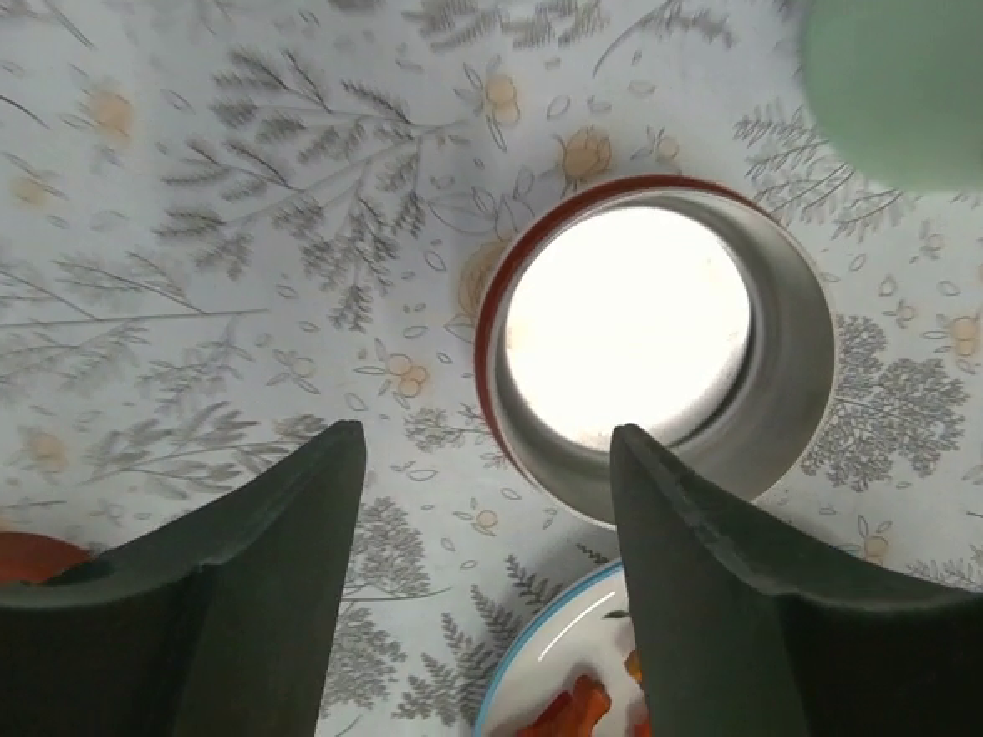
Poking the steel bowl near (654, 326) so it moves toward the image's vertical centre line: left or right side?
Right
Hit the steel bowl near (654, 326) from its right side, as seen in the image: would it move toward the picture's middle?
Yes
